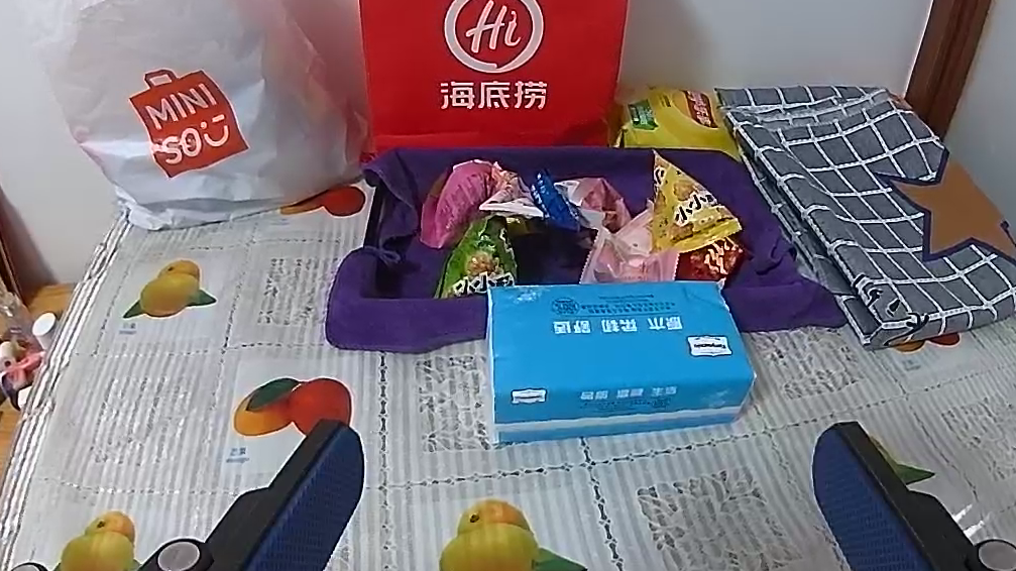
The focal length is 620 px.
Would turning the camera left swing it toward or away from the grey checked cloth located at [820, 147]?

away from

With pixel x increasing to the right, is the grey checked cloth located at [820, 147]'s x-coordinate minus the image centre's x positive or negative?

positive

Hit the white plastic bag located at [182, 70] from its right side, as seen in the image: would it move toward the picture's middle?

no

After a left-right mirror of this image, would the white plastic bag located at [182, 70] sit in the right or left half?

right

